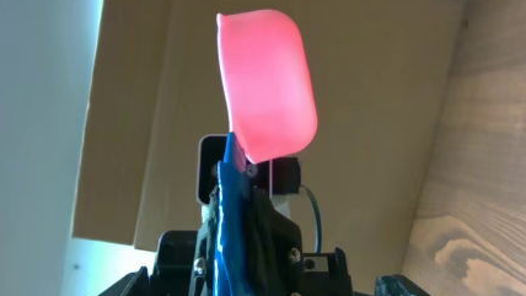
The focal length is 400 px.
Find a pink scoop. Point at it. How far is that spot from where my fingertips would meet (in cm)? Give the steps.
Where the fingertips would meet: pixel (266, 293), depth ≈ 9.5 cm
Pink scoop: pixel (273, 118), depth ≈ 16.3 cm
Forward = object depth - fingertip depth = 16.3 - 9.5 = 6.8 cm
Right of the fingertips ≈ 0.3 cm
Down from the fingertips ≈ -4.6 cm
Total distance = √(forward² + right² + down²) = √(6.8² + 0.3² + (-4.6)²) = 8.2 cm
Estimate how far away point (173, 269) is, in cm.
19.5
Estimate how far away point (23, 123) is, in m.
2.03
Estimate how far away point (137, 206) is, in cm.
84.8
